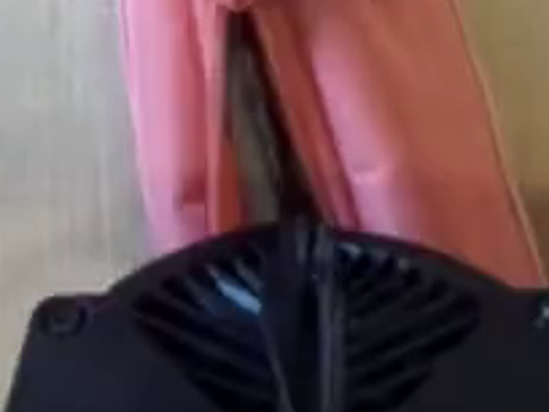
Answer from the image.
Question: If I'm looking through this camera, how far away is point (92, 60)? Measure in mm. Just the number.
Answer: 280

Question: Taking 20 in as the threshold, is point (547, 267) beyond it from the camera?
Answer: No.

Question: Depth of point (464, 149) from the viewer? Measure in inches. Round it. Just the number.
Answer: 9

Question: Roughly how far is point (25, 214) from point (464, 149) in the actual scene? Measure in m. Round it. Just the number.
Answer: 0.13

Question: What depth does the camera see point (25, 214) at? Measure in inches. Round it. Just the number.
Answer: 11

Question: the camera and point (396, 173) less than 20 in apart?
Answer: Yes.

